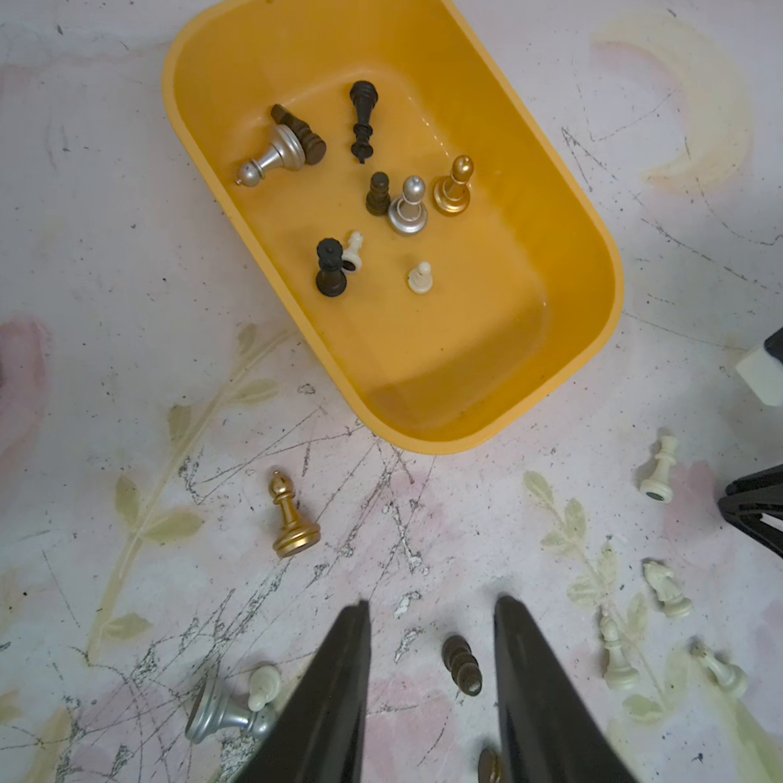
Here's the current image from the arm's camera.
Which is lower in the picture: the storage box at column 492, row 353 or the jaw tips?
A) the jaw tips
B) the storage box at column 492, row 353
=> A
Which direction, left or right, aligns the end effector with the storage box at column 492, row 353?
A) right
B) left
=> A
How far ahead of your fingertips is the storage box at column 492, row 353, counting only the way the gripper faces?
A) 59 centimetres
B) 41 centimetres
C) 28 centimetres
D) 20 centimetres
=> D
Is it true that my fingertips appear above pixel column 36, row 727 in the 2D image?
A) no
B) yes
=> B
